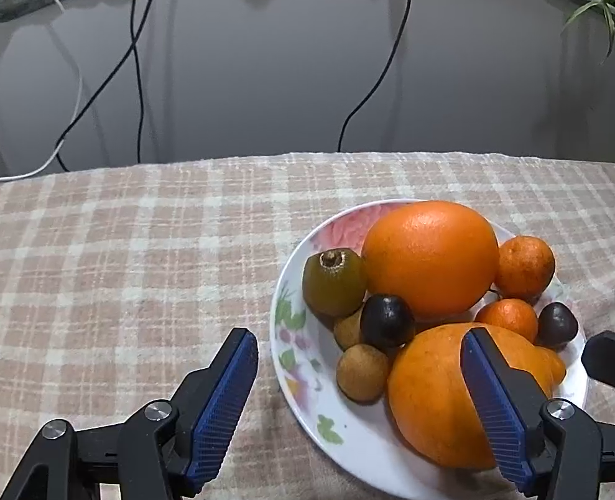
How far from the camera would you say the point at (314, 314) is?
I'd say 19.3 centimetres.
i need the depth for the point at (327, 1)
I'd estimate 33.8 centimetres.
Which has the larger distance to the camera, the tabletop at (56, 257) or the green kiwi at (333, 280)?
Looks like the tabletop.
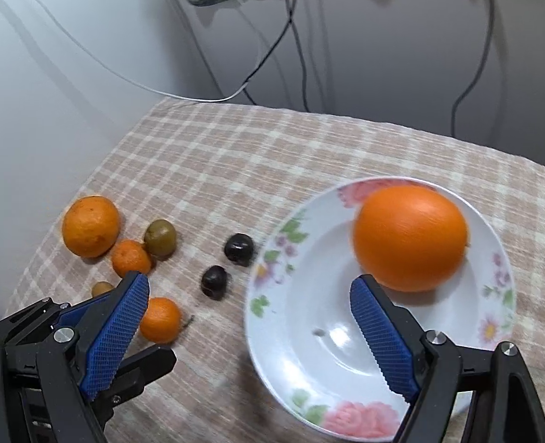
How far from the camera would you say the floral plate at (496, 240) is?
I'd say 15.5 centimetres.
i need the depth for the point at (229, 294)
I'd estimate 22.8 centimetres.
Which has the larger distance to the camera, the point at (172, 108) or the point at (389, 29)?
Looks like the point at (172, 108).
